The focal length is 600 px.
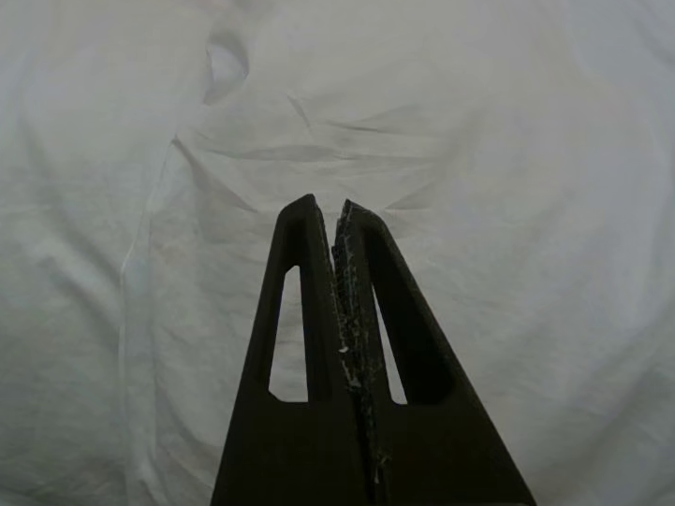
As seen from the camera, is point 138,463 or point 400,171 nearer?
point 400,171

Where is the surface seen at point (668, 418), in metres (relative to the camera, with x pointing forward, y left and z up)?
(0.320, -0.168, -0.084)

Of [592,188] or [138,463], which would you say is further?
[138,463]

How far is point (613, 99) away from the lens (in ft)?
1.136

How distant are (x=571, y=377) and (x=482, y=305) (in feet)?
0.182

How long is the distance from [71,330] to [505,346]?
27.6cm

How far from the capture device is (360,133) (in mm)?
325

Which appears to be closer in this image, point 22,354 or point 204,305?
point 204,305

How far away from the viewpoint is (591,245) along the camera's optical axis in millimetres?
318

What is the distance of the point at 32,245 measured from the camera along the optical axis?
38.1cm

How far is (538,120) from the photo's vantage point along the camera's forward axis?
1.099 feet

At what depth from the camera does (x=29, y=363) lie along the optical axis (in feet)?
1.315

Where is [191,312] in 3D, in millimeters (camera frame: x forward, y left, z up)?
(338, 83, -34)

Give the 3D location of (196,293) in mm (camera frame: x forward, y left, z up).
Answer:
(336, 80, -23)

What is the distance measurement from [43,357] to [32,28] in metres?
0.247

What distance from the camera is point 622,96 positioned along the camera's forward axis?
1.142 feet

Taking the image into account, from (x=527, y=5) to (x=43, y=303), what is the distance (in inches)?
14.22

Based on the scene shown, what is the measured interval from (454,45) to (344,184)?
10.5cm

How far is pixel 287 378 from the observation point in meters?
0.309

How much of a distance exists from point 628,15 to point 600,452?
0.841ft

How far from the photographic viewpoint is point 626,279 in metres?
0.313
